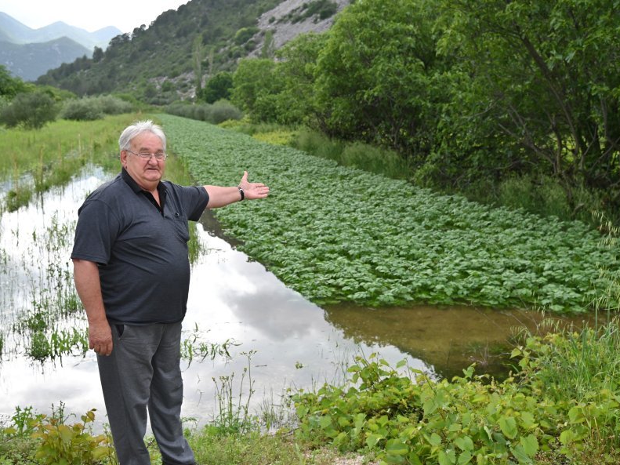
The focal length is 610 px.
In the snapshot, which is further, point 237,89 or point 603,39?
point 237,89

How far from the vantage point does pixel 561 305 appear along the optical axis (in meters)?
7.01

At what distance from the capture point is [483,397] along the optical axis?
11.6 ft

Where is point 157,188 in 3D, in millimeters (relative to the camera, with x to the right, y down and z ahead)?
(-888, -255, 3524)

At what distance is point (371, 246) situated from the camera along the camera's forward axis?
31.6 feet

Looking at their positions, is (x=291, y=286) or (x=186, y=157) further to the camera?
(x=186, y=157)

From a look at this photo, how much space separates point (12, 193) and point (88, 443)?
39.5ft

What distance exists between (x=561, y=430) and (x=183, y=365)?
3.66 meters

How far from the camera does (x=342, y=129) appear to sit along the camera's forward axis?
25718 mm

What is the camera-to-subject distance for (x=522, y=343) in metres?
6.28

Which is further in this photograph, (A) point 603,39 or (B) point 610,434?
(A) point 603,39

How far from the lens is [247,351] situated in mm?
6454

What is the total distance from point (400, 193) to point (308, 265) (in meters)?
6.04

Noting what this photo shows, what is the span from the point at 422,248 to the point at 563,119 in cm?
479

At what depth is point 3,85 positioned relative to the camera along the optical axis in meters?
55.1

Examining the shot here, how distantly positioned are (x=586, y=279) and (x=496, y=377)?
2.74 metres

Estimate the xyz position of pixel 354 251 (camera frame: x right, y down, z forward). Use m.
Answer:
(0.70, 0.29, 9.44)

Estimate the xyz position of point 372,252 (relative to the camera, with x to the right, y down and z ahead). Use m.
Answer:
(0.98, 0.32, 9.44)

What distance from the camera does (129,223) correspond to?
324 centimetres

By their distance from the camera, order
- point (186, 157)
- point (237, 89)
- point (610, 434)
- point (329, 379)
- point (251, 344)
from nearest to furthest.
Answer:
point (610, 434), point (329, 379), point (251, 344), point (186, 157), point (237, 89)

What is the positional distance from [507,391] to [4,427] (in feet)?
12.6

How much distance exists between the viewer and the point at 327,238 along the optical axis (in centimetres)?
1035

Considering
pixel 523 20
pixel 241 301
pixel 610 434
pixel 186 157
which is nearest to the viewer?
pixel 610 434
